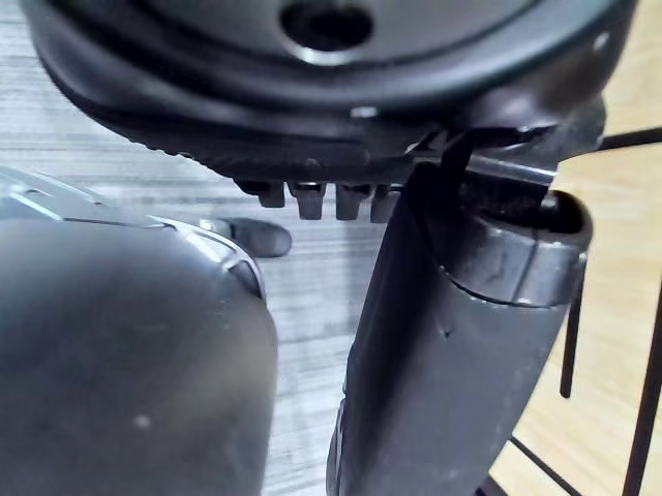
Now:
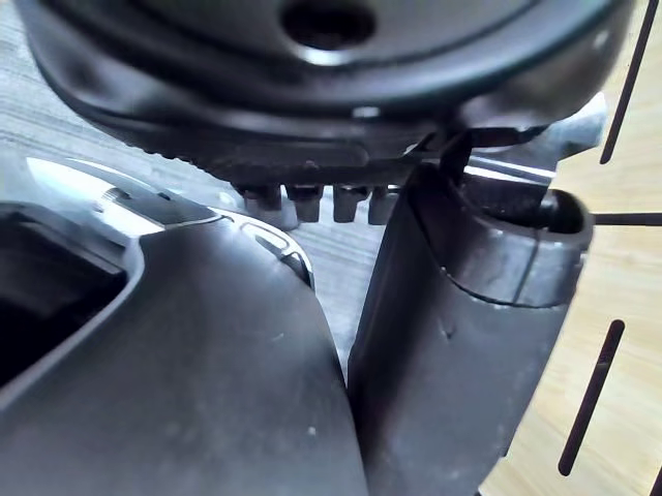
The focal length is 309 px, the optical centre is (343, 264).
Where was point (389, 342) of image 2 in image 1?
on the gripper
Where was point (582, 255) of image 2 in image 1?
on the gripper
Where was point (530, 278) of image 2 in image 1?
moved
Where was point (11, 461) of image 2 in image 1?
out of view
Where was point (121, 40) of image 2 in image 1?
on the gripper
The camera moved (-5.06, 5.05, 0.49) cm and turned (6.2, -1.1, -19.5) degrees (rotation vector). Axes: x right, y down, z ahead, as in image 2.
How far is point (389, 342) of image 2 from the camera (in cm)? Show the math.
Same point in image 1: it moves with the camera, so can't triangulate
Depth by eye ≈ 6.3 cm
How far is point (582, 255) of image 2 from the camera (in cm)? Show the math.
Same point in image 1: it moves with the camera, so can't triangulate
Depth by eye ≈ 4.8 cm
